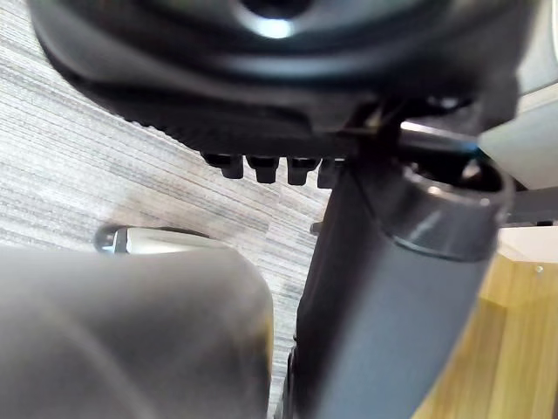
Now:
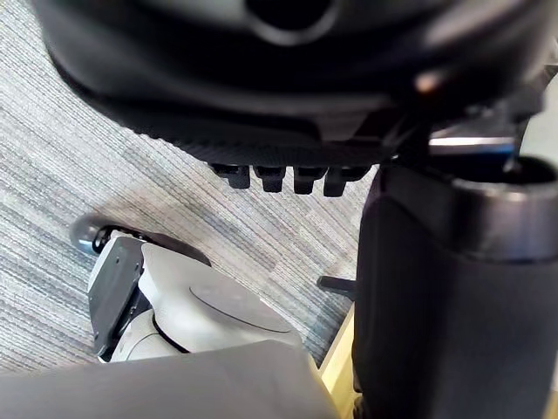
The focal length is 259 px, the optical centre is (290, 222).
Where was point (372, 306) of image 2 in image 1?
moved
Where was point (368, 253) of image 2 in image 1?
moved
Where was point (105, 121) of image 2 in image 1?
[85, 147]
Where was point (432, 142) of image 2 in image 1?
moved
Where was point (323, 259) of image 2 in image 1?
[312, 209]
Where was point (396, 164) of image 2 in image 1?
on the gripper
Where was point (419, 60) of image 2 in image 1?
on the gripper
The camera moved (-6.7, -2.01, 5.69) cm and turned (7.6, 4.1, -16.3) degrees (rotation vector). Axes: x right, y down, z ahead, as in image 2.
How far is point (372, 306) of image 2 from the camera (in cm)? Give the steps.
In image 1: it moved, so can't triangulate
Estimated depth ~ 7.2 cm
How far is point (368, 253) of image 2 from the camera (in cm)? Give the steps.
In image 1: it moved, so can't triangulate
Estimated depth ~ 7.2 cm
